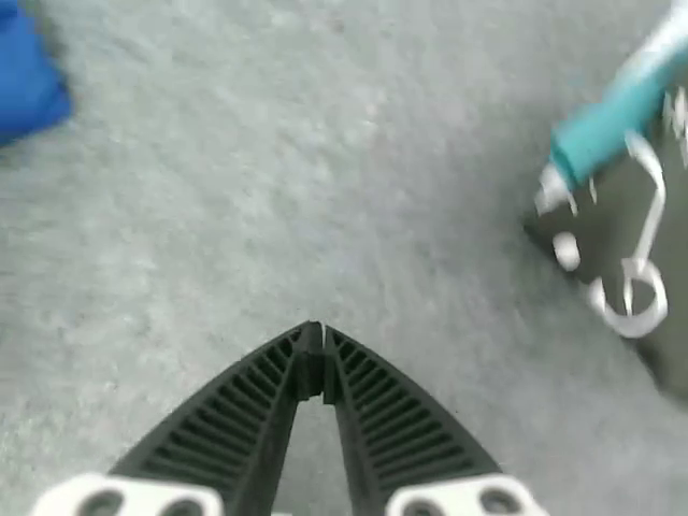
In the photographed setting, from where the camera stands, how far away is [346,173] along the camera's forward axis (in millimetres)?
253

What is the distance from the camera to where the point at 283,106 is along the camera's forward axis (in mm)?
251

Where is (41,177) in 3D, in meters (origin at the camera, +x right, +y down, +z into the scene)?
(-0.156, -0.040, 0.243)

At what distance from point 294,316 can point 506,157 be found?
0.14 m

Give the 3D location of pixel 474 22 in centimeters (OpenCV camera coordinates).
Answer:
(6.3, -12.4, 25.6)

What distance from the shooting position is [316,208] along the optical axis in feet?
0.83

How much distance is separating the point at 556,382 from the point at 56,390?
0.848ft

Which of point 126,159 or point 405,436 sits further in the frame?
point 126,159

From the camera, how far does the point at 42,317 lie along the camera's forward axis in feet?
0.80

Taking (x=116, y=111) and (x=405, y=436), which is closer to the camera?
(x=405, y=436)

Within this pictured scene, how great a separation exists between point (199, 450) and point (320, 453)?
17.6cm

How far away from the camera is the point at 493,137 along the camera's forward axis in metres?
0.26

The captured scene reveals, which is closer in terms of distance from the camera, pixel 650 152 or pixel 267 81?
pixel 650 152

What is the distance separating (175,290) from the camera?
247mm

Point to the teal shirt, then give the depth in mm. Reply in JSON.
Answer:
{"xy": [612, 114], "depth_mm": 230}

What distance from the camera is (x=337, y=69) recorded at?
0.25 m

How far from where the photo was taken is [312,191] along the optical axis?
0.25m

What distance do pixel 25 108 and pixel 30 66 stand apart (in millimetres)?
21
